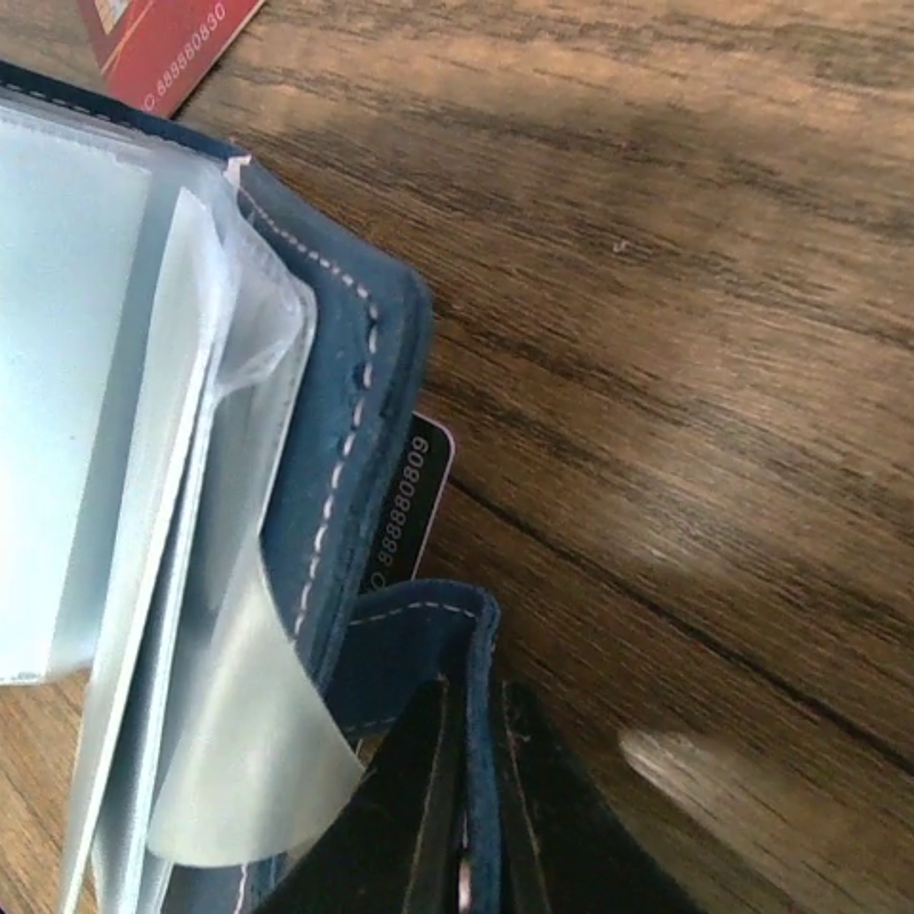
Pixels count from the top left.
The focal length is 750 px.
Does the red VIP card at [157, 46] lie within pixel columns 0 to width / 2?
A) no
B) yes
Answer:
B) yes
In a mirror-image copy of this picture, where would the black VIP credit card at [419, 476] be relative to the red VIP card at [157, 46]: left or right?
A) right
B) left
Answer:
B) left
